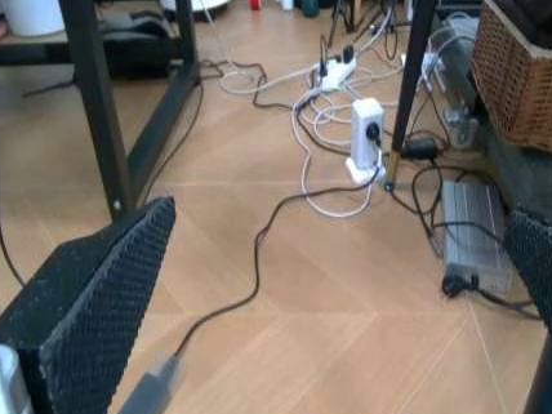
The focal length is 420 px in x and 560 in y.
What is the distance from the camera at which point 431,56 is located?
5.132 feet

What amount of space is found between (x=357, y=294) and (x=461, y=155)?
57.0 centimetres

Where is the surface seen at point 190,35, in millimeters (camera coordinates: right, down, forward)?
(-320, -489, 1616)

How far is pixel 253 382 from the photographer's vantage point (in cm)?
77.5

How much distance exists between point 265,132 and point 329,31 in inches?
34.33

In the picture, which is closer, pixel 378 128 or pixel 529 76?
pixel 529 76

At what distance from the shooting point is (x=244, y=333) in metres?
0.850

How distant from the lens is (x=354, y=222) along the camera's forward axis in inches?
41.58

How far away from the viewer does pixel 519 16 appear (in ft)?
3.019

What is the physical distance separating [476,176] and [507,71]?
236 millimetres

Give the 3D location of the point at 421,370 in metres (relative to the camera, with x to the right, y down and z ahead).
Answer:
(0.273, 0.229, 0.759)

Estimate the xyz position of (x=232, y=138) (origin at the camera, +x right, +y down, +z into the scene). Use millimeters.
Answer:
(-136, -169, 1389)

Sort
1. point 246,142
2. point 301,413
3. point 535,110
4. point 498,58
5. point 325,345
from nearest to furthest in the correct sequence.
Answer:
point 301,413 → point 325,345 → point 535,110 → point 498,58 → point 246,142

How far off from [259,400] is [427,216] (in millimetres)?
569

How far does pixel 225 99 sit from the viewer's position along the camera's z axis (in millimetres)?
1600

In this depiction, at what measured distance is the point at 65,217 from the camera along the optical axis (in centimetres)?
116.7

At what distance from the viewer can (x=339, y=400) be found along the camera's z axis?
2.411 feet

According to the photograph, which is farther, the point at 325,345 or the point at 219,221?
the point at 219,221

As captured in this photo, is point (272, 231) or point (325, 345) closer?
point (325, 345)

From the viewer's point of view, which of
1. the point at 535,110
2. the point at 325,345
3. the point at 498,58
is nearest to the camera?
the point at 325,345

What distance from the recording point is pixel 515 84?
36.84 inches

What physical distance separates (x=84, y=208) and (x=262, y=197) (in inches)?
19.26

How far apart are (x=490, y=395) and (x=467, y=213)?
36.0 cm
